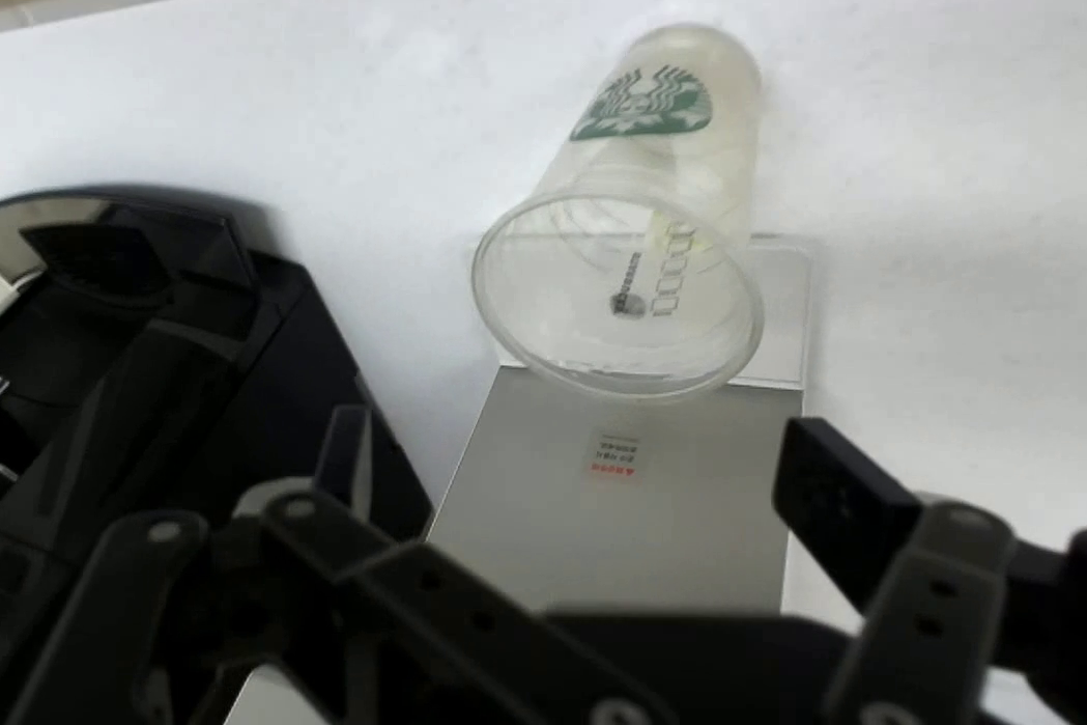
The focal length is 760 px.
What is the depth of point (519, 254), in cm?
41.9
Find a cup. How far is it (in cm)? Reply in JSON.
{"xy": [618, 298], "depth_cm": 41.0}
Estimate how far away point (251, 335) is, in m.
0.497
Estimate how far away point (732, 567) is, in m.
0.356
